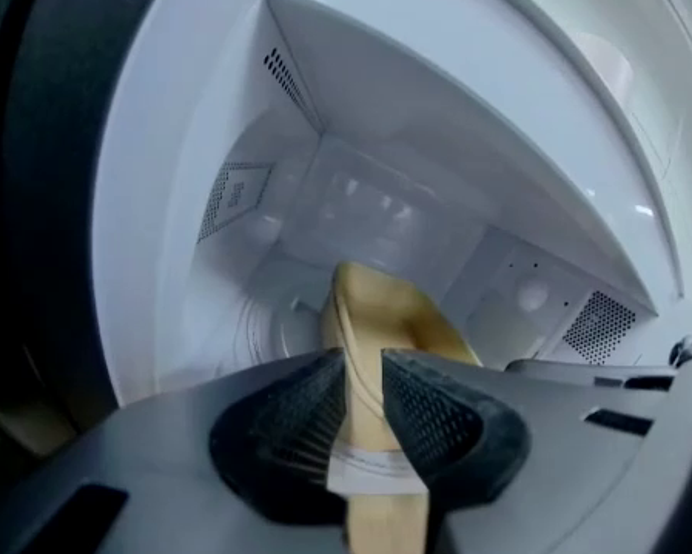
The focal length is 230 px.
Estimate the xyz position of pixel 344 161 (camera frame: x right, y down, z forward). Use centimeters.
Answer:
(-0.4, -15.2, 28.2)

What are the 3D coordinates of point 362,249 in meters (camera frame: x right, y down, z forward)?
(0.025, -0.041, 0.347)

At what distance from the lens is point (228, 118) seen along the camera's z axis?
0.188ft

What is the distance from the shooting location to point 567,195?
56mm

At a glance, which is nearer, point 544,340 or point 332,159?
point 544,340

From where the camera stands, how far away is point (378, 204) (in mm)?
314

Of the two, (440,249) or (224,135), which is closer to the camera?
(224,135)

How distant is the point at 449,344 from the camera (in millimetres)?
182

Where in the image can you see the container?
(390, 314)

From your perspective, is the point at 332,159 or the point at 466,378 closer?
the point at 466,378

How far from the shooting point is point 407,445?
0.097 metres

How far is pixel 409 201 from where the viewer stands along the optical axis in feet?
1.019

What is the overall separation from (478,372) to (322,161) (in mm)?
290

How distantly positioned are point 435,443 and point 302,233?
0.295m

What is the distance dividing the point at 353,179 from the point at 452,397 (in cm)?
28.6

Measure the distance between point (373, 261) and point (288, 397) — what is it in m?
0.298

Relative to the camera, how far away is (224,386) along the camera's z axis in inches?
2.90

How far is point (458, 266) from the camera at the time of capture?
0.369 meters
